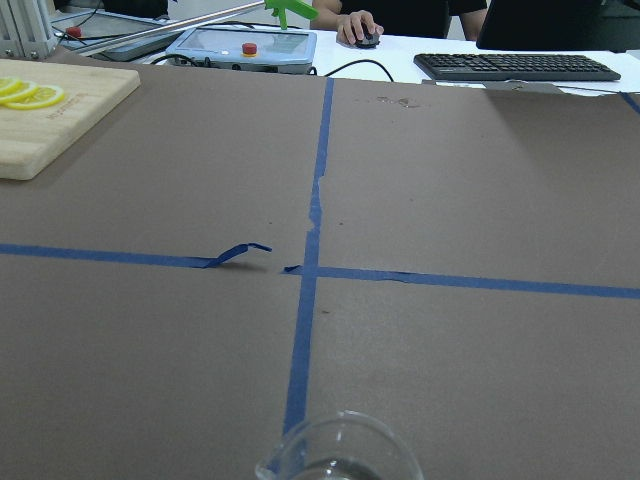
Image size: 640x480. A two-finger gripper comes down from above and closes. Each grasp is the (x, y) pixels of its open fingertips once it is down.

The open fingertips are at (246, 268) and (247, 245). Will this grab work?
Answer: Yes

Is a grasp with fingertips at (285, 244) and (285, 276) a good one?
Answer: No

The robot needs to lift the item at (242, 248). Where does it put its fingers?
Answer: [[237, 283], [253, 233]]

